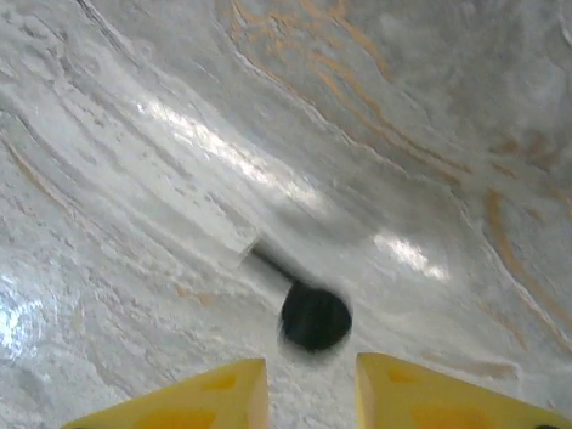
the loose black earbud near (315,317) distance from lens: 4 in
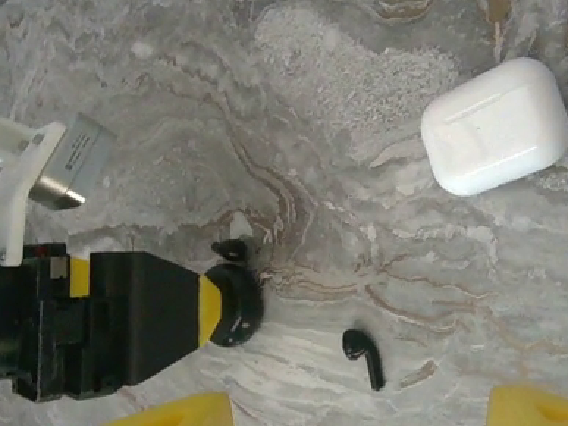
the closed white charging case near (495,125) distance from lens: 8 in
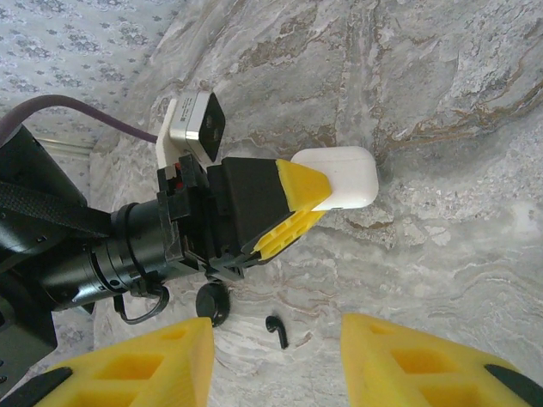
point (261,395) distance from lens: 13 in
